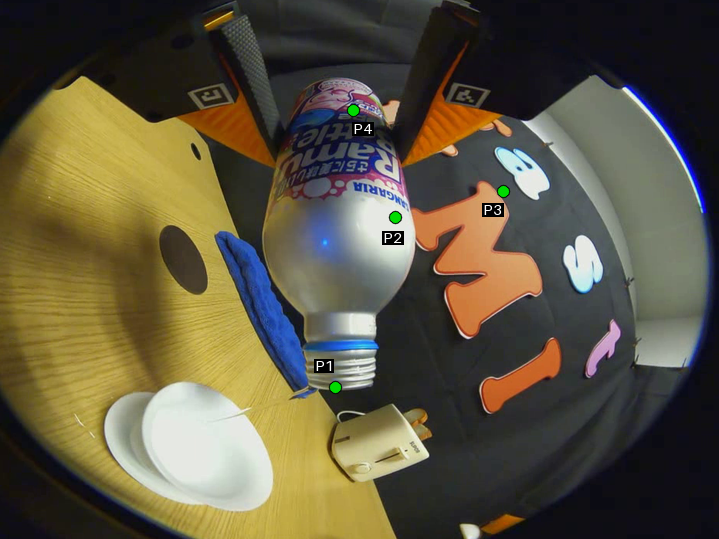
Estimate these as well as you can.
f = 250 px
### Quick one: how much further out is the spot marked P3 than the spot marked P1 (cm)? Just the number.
54.2

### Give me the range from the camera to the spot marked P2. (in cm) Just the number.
9.0

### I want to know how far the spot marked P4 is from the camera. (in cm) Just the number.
10.3

